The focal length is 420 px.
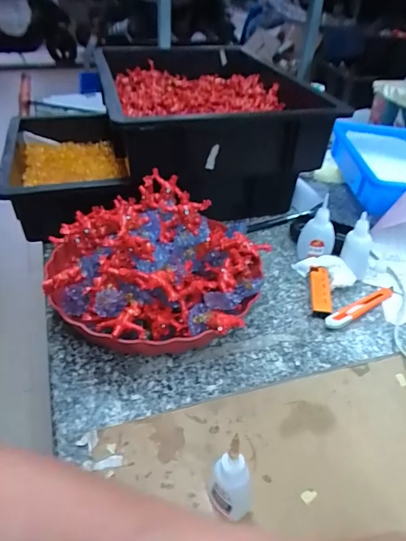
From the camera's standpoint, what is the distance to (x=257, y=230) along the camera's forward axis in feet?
2.114

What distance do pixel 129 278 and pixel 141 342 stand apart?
0.202 ft

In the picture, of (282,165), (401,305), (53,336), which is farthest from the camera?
(282,165)

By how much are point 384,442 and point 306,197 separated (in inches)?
16.78

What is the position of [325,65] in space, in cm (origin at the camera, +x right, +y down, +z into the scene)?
(36.9, -61.5, 125.5)

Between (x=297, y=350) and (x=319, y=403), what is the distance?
0.241ft

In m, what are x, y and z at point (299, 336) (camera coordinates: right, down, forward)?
(0.109, 0.075, 0.477)

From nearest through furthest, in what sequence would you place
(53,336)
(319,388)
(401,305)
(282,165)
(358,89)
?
(319,388) < (53,336) < (401,305) < (282,165) < (358,89)

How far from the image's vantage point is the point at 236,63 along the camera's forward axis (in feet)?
2.840

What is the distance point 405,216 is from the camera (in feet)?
1.952

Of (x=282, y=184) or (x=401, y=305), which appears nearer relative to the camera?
(x=401, y=305)

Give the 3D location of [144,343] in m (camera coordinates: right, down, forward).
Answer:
(-0.055, 0.069, 0.394)

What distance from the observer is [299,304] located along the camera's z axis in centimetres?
51.9

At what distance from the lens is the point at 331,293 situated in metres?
0.529

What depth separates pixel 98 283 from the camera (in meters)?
0.418

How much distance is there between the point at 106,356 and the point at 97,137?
0.486 metres

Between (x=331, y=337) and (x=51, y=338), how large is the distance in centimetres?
31.2

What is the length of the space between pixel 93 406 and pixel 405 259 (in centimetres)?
45.8

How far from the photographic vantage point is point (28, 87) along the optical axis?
1.028 meters

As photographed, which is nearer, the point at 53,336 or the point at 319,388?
the point at 319,388

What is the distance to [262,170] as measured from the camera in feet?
1.947

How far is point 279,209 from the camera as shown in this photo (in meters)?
0.685

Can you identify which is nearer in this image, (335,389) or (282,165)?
(335,389)
